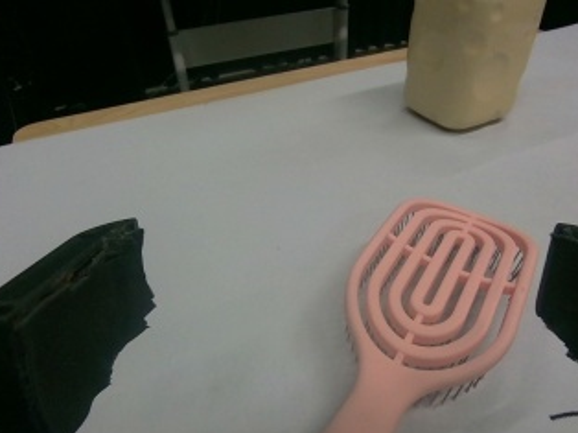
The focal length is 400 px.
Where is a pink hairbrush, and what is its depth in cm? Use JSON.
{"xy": [442, 271], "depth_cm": 19.9}
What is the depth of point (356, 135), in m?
0.366
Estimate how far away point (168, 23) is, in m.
1.543
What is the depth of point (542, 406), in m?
0.171
